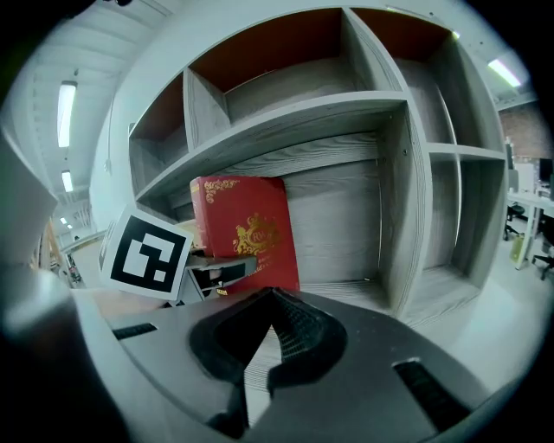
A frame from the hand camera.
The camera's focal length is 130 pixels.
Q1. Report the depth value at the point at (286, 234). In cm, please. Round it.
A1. 27 cm

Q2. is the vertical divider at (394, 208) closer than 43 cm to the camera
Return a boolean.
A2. True

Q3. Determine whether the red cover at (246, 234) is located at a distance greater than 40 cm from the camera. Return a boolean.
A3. False

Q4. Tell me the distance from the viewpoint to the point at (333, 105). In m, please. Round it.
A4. 0.11 m

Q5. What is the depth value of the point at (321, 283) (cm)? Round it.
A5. 31 cm

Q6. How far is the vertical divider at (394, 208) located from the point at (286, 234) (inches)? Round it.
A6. 8 in

